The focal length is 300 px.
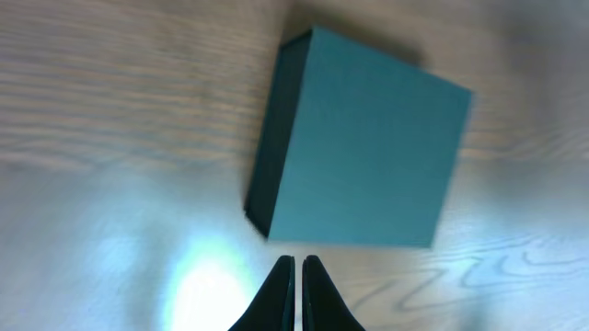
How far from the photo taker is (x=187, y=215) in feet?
0.994

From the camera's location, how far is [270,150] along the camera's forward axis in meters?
0.290

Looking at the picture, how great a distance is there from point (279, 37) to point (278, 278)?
0.285m

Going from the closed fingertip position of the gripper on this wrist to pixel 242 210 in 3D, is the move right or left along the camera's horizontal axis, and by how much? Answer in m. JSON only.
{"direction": "left", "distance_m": 0.058}

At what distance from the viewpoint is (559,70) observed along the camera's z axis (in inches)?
20.44

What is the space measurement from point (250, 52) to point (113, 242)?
22.6 cm

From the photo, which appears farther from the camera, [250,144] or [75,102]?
[250,144]

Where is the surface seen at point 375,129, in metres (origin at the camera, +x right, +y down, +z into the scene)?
(0.072, -0.034, 0.277)

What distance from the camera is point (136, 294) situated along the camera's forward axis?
0.973 ft

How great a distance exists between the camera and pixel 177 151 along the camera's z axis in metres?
0.289

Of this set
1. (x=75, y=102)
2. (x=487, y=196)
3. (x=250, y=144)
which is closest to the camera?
(x=75, y=102)

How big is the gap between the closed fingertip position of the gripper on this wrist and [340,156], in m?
0.182

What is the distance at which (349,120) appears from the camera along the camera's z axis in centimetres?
26.4

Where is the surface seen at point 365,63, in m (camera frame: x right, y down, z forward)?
(0.060, -0.090, 0.262)

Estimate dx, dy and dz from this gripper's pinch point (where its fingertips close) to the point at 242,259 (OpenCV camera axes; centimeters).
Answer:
(-6.0, 7.2, 24.1)

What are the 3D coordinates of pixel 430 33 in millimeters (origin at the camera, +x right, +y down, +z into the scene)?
(175, -174, 389)

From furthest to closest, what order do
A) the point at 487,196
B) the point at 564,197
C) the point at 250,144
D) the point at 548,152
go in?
the point at 564,197, the point at 548,152, the point at 487,196, the point at 250,144

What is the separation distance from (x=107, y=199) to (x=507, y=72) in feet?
1.867

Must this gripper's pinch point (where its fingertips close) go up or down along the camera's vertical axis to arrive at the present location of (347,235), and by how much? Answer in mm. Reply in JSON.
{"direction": "down", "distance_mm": 33}

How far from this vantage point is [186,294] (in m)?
0.317

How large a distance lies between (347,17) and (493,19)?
0.254 metres

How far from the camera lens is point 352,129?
267 mm

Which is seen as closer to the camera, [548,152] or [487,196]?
[487,196]

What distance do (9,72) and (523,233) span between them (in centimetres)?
75.7

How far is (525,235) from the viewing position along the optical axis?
1.854ft

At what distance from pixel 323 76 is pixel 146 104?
0.162 metres

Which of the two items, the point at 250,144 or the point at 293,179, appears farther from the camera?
the point at 250,144
